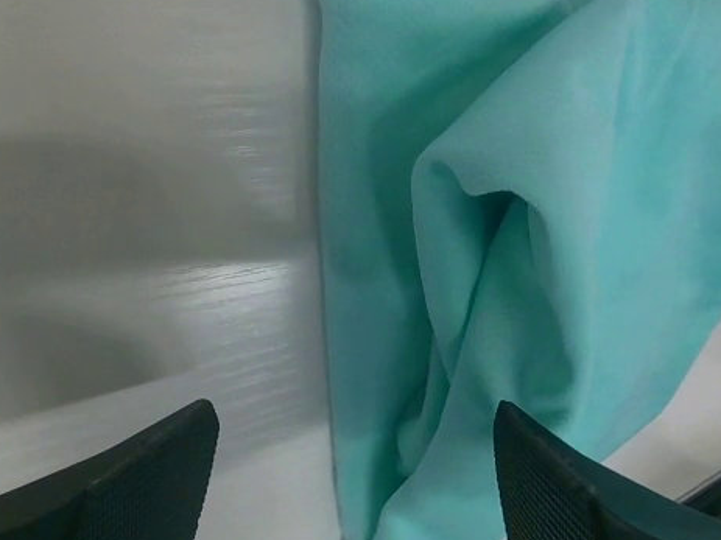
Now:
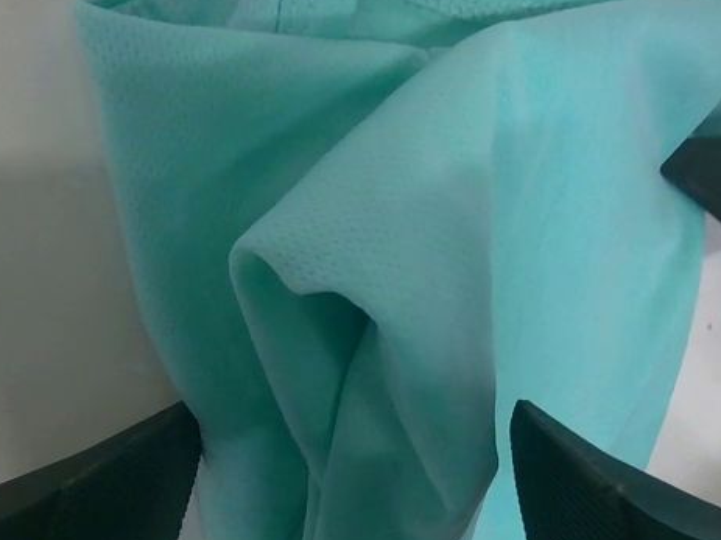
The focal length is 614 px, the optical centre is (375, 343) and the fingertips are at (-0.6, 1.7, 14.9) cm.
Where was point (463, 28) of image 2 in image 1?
out of view
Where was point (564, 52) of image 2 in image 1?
[692, 11]
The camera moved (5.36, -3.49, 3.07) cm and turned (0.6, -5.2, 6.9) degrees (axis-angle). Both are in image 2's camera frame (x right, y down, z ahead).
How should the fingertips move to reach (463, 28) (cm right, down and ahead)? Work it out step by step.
Match in image 1: out of view, so can't triangulate
Estimated depth: about 14.2 cm
Right of the camera = (x - centre x) * depth / focal length = (463 - 375) * 14.2 / 614 = 2.0 cm
Down from the camera = (y - centre y) * depth / focal length = (28 - 343) * 14.2 / 614 = -7.3 cm
From the fingertips = (right, down, depth) - fingertips = (2.0, -7.3, 14.2) - (-0.6, 1.7, 14.9) = (2.6, -9.0, -0.7) cm
If I closed now, would that point be between the fingertips? no
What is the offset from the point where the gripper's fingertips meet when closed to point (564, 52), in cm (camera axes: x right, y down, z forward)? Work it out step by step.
Match in image 1: (692, 11)
Lens distortion: small
Corrected for the turn = (692, 11) rotated by (-0.6, 5.2, -6.9) degrees = (719, -38)
Disparity in x = 719 - 564 = 155 px
Pixels from centre = 719 - 375 = 344 px
Depth = (focal length * move right - pixels from centre * move ahead) / disparity = (614 * 5.36 - 344 * 3.07) / 155 = (3291.04 - 1056.08) / 155 = 2234.96 / 155 = 14.4 cm
Right of the camera = (x - centre x) * depth / focal length = (564 - 375) * 14.4 / 614 = 4.4 cm
Down from the camera = (y - centre y) * depth / focal length = (52 - 343) * 14.4 / 614 = -6.8 cm
From the fingertips = (right, down, depth) - fingertips = (4.4, -6.8, 14.4) - (-0.6, 1.7, 14.9) = (5.0, -8.5, -0.5) cm
If I closed now, would that point be between the fingertips? no
